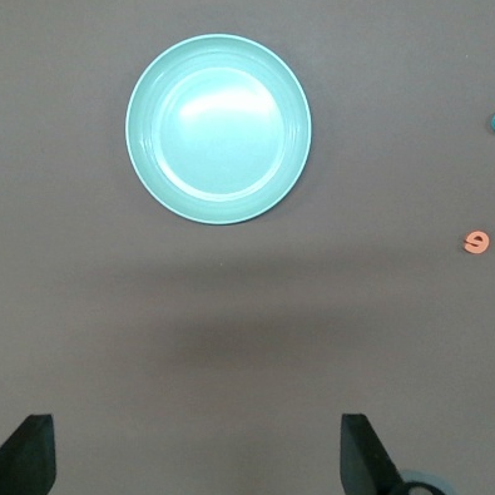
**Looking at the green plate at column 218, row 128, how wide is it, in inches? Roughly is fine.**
Close to 8 in.

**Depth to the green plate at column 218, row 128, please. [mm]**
I'd estimate 534 mm.

